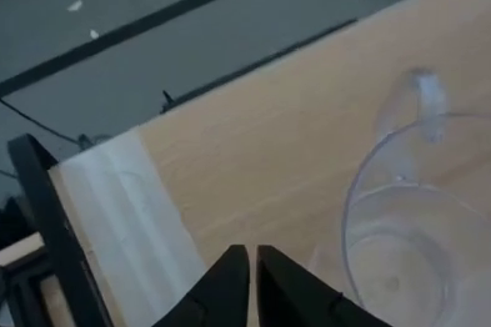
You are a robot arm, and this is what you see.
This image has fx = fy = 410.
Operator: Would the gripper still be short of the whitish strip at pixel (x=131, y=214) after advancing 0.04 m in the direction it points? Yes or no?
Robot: yes
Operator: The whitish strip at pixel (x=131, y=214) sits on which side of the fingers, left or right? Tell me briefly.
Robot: It's left for the whitish strip at pixel (x=131, y=214).
